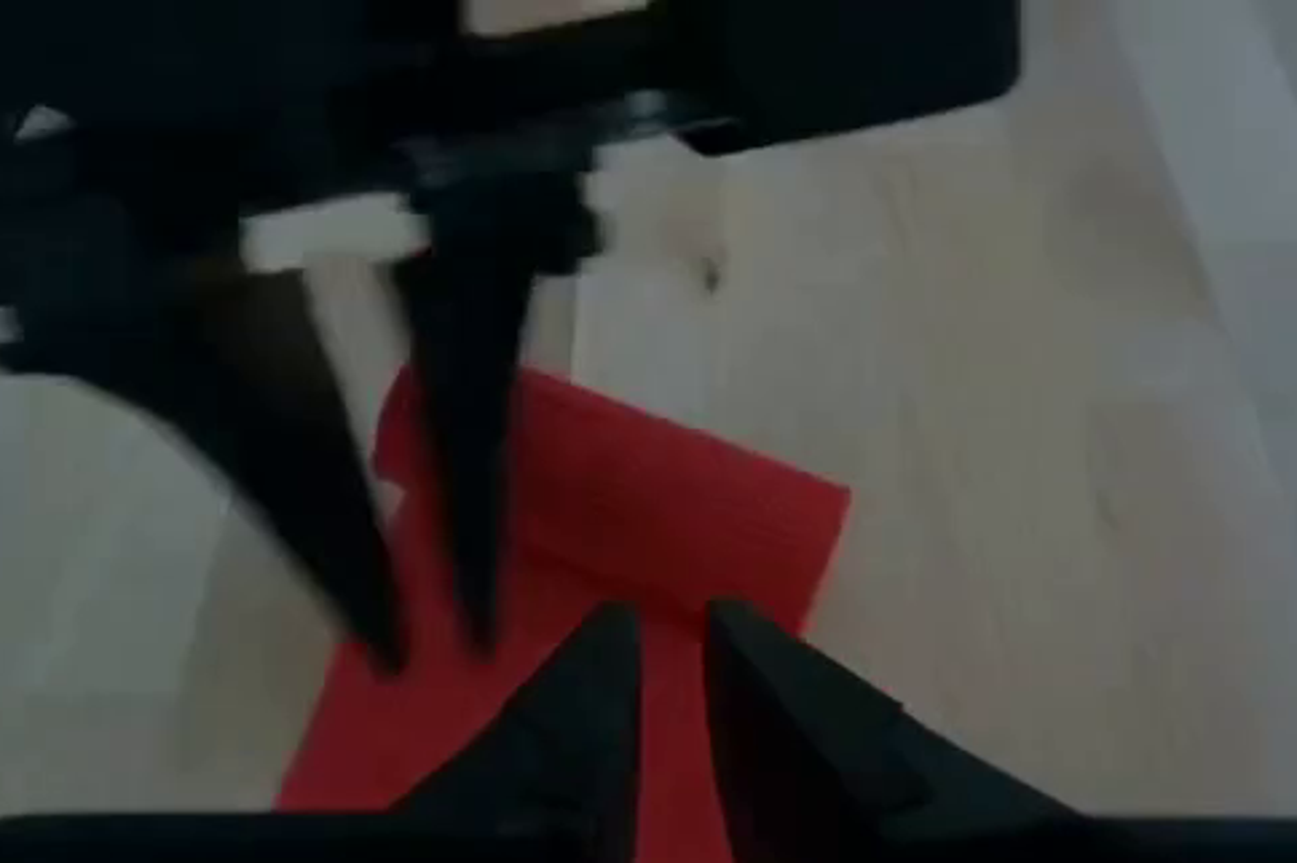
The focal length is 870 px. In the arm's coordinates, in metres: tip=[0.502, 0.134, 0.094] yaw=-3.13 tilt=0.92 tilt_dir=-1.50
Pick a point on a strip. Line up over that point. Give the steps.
Strip: at (609, 510)
Going straight down, the gripper lands at: (672, 790)
Gap right in the image ≈ -0.010 m
Gap up in the image ≈ 0.052 m
Image right, in the arm's axes = (cos(yaw), sin(yaw)) = (cos(-3.13), sin(-3.13)) = (-1.000, -0.012)
Image up, in the arm's axes = (-sin(yaw), cos(yaw)) = (0.012, -1.000)
Move = gap right × image right + gap up × image up = -0.010 × (-1.000, -0.012) + 0.052 × (0.012, -1.000) = (0.011, -0.052) m
New position = tip + move = (0.502, 0.134) + (0.011, -0.052) = (0.513, 0.082) m
Distance to move = √(0.011² + (-0.052)²) = 0.053 m
Lined up before moving (within 0.02 m)? 0.053 ≥ 0.02, so no
